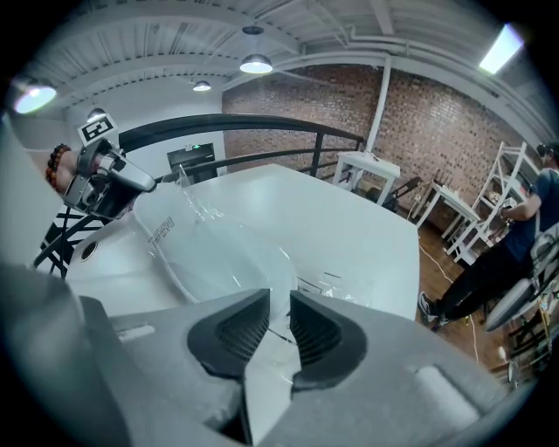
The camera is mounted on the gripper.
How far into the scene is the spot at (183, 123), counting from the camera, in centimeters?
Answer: around 35.4 cm
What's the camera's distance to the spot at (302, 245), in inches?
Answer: around 8.5 in
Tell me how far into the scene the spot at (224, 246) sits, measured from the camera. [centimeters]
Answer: around 20.3 cm
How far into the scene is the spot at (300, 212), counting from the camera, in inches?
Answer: around 11.5 in
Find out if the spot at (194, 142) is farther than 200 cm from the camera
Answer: yes
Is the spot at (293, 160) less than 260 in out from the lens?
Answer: yes
